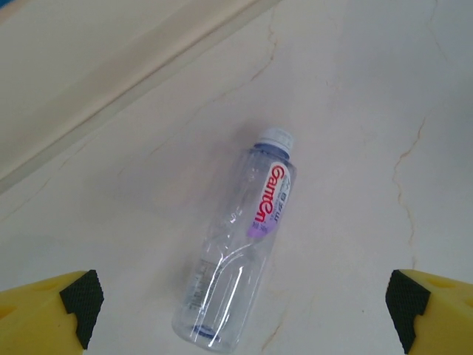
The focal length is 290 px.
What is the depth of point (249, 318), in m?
0.25
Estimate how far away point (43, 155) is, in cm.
33.5
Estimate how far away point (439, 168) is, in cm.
26.1
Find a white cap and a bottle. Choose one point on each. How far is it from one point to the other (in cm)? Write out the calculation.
White cap: at (276, 137), depth ≈ 24.9 cm
Bottle: at (209, 319), depth ≈ 22.1 cm
Offset across the image ≈ 15.3 cm
Depth offset = 24.9 - 22.1 = 2.8 cm
Straight-line distance = sqrt(offset across the image^2 + depth offset^2) = sqrt(15.3^2 + 2.8^2) = 15.6 cm
